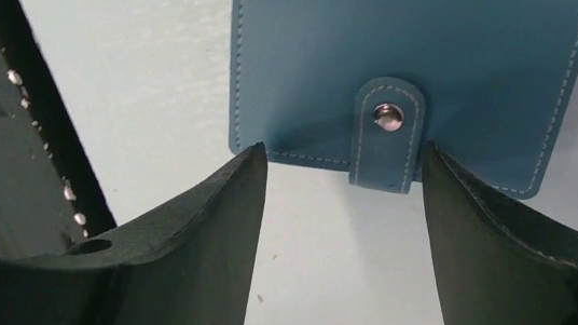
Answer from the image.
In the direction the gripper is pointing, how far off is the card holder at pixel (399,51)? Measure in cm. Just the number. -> 1.8
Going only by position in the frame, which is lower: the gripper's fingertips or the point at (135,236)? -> the point at (135,236)
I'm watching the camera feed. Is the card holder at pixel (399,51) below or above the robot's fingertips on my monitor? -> above
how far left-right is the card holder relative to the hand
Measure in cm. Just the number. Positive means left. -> -1.7
